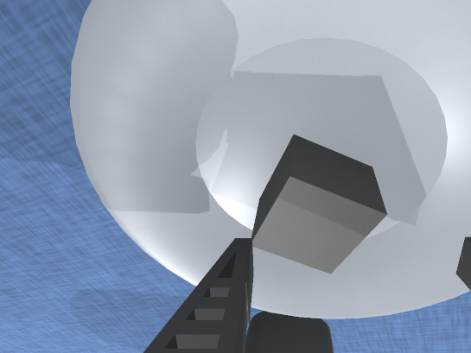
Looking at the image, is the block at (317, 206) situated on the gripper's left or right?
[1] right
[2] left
2
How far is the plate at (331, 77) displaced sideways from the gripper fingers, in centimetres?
left: 1.0 cm
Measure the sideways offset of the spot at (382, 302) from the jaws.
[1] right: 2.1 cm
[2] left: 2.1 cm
1
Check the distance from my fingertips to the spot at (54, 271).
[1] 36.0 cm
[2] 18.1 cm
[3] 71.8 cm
2
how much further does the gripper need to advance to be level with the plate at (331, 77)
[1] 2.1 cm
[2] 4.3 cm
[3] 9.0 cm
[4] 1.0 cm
4
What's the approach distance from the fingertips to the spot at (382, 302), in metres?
0.020 m
